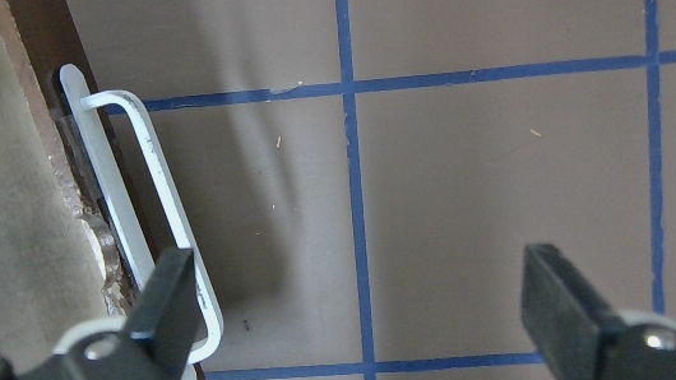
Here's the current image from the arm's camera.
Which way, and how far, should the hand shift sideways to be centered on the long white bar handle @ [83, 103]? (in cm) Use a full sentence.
Relative to the jaws, the side-to-side position of the long white bar handle @ [83, 103] is 15.1 cm left.
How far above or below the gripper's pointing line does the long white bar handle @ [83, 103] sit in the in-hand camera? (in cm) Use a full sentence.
According to the wrist camera, the long white bar handle @ [83, 103] sits relative to the claw's center line at 0.9 cm up.
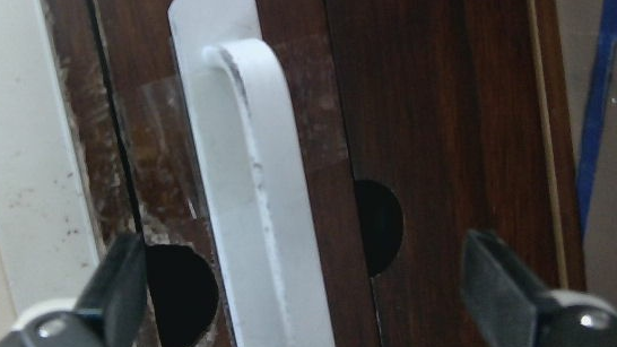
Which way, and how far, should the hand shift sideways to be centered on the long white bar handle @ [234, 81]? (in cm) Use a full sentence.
Relative to the jaws, the side-to-side position of the long white bar handle @ [234, 81] is 2.0 cm left.
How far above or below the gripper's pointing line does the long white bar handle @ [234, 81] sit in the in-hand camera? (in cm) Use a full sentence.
According to the wrist camera, the long white bar handle @ [234, 81] sits relative to the claw's center line at 4.6 cm up.
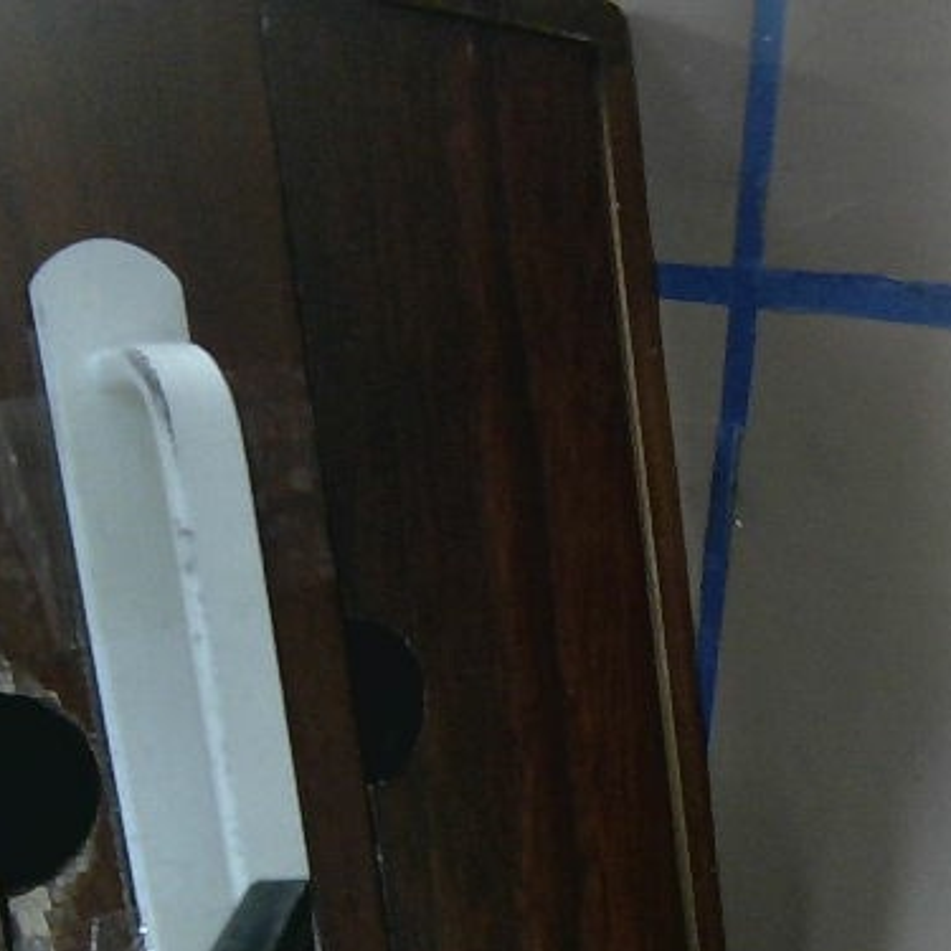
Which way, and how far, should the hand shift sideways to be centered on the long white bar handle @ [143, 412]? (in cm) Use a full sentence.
Relative to the jaws, the side-to-side position of the long white bar handle @ [143, 412] is 9.7 cm left.
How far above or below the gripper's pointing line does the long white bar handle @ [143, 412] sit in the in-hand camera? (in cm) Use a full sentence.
According to the wrist camera, the long white bar handle @ [143, 412] sits relative to the claw's center line at 6.0 cm up.
